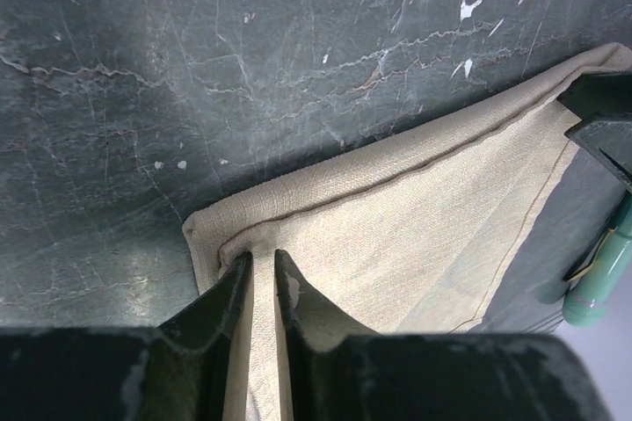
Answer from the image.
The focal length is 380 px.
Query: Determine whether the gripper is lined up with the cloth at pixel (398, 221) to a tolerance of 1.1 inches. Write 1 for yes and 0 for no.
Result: 0
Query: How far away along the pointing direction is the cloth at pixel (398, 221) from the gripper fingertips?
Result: 0.033 meters
